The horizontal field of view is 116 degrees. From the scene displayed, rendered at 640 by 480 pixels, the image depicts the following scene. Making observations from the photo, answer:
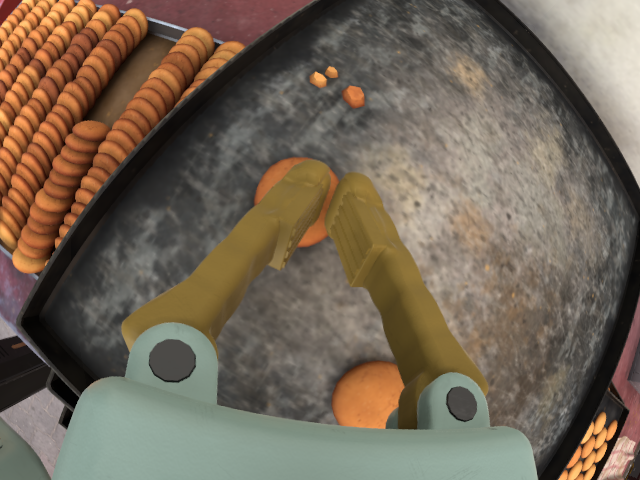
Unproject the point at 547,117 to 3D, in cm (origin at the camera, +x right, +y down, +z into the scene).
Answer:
(20.6, -11.1, 22.0)

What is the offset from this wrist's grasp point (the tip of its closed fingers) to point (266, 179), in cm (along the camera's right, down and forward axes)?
(-3.0, -1.1, 2.2)

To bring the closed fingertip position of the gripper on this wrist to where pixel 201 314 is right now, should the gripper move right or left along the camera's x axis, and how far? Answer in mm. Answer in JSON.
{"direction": "left", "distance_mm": 30}

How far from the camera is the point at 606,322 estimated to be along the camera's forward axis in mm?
217

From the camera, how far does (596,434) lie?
0.366 m

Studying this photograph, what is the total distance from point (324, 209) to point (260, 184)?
1.37 inches

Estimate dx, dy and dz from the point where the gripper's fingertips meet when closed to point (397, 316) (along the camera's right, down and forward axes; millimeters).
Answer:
(20, 42, -44)

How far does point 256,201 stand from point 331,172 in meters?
0.042

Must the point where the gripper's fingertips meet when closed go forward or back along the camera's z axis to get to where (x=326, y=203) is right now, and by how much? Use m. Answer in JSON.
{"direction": "forward", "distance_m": 0.024}

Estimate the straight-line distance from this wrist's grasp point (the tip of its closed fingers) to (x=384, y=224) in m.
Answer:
0.034

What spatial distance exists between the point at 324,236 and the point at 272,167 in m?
0.044

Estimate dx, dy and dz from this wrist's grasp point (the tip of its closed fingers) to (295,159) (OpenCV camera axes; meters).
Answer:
(-0.016, -0.022, 0.026)

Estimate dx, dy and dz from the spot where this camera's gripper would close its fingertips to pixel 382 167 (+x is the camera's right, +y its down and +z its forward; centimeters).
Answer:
(3.3, -2.3, 4.4)

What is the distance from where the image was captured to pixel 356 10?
0.622 ft

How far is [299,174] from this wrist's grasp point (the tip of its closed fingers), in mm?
22

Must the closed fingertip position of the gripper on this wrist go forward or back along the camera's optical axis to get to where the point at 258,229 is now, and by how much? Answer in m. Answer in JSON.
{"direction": "back", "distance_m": 0.044}

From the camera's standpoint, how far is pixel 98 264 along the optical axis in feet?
0.464

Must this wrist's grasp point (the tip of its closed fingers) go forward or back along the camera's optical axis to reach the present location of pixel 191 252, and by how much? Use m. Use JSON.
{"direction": "forward", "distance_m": 0.019}

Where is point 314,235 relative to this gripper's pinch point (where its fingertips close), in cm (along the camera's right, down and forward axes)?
(-0.6, 1.7, 2.3)

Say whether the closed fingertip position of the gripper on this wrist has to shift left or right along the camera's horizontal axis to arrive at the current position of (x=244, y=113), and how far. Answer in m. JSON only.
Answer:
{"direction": "left", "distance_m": 0.046}
